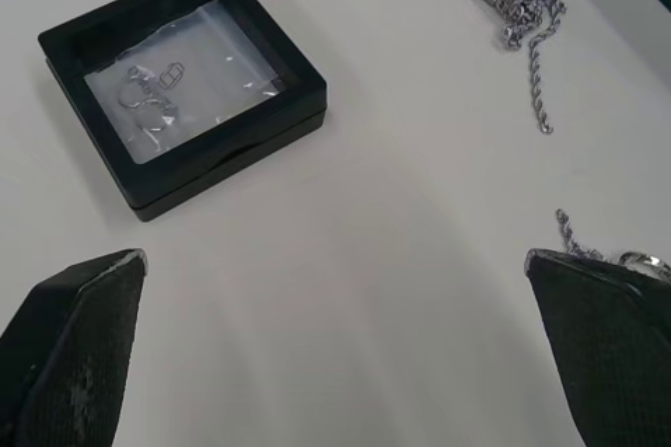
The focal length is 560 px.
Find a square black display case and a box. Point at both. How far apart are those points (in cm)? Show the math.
Square black display case: pixel (84, 45), depth ≈ 18.7 cm
Box: pixel (181, 77), depth ≈ 19.3 cm
Offset in the image plane ≈ 3.3 cm
Depth offset = 19.3 - 18.7 = 0.6 cm
Distance = √(offset in the image plane² + depth offset²) = √(3.3² + 0.6²) = 3.4 cm
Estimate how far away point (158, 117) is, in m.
0.185
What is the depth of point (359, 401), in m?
0.148
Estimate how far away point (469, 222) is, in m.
0.170
